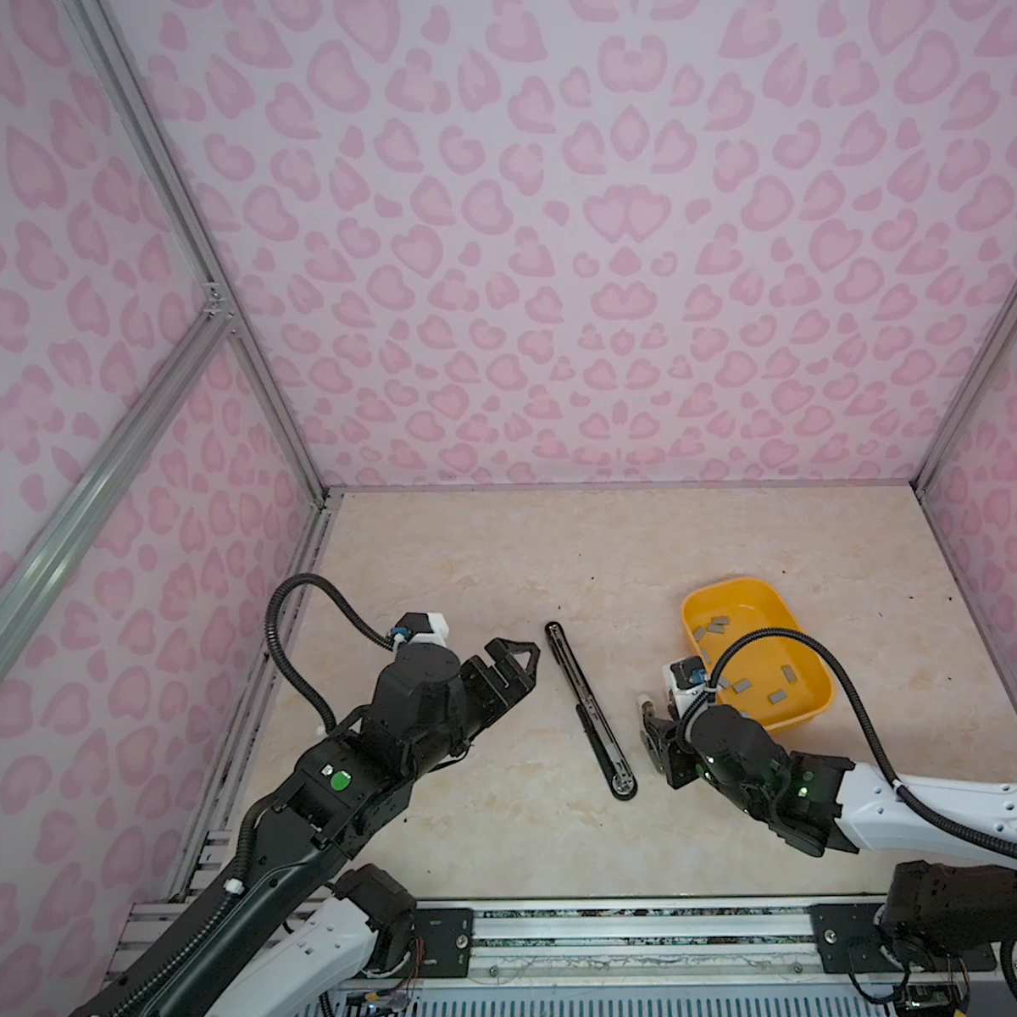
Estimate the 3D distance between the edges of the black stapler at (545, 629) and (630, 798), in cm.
28.0
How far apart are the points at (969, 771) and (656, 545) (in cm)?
57.9
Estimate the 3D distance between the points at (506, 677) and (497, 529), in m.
0.56
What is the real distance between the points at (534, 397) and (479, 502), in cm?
23.9
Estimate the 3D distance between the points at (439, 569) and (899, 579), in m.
0.80
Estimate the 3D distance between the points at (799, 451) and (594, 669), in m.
0.59
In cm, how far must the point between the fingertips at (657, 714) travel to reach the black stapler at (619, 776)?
10.4
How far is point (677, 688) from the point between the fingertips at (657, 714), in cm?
11.6
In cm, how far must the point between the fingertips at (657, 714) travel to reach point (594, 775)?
13.3
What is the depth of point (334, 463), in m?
1.23
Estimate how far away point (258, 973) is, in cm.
54.1
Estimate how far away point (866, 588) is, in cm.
108.2
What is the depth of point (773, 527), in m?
1.18
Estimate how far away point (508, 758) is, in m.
0.90
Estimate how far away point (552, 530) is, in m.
1.18
